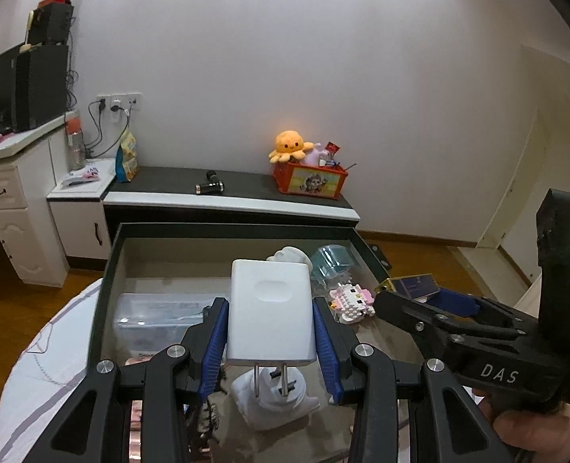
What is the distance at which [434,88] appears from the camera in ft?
3.885

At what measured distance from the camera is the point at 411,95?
1.200m

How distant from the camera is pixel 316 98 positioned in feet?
3.714

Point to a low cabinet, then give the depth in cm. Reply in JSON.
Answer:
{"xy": [232, 202], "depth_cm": 99.9}

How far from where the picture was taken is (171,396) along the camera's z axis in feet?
0.166

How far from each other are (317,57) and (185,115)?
70.9cm

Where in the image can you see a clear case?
(157,321)

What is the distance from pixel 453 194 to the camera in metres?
1.793

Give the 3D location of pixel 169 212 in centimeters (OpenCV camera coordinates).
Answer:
(-46.0, -7.9, 90.6)

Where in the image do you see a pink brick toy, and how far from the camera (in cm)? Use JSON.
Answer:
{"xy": [353, 302], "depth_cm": 24.4}

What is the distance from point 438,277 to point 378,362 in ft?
6.749

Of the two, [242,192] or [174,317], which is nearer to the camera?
[174,317]

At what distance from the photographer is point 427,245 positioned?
2080 millimetres

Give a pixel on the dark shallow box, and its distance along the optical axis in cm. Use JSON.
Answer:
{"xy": [113, 250], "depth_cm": 18.4}

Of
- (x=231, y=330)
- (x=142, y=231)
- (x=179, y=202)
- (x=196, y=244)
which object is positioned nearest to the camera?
(x=231, y=330)

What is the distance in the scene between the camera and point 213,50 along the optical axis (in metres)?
0.865

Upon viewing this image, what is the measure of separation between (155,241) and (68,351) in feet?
0.480

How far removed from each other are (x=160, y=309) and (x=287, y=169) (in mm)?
1043

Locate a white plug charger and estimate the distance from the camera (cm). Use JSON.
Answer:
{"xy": [272, 310], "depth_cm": 10.6}

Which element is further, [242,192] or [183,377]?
[242,192]

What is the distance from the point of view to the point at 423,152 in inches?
57.94

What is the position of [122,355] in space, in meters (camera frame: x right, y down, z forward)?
(-0.135, 0.104, 0.154)
